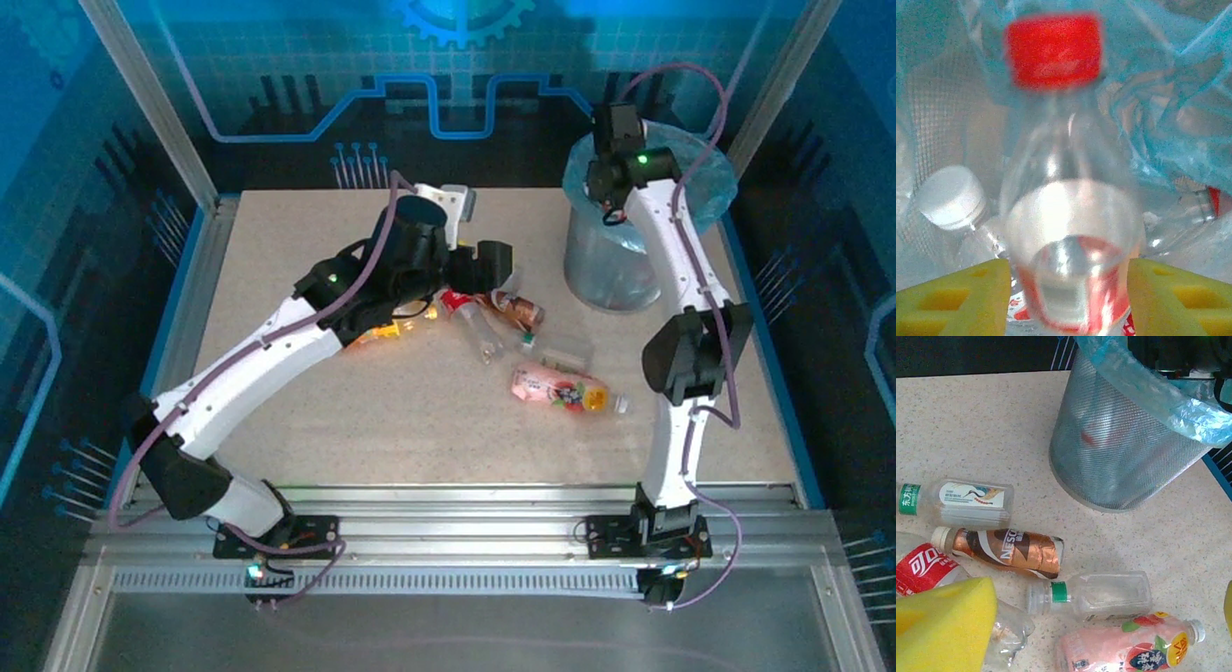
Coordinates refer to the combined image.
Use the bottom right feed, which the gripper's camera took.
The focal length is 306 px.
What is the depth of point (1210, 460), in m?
0.735
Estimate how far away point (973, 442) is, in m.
0.500
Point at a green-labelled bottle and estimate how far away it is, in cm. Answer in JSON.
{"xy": [948, 497], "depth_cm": 37.8}
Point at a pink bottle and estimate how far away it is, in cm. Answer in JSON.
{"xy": [1128, 652], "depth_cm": 36.5}
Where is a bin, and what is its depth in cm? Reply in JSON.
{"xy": [1120, 445], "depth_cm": 37.8}
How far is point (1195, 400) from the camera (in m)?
0.284
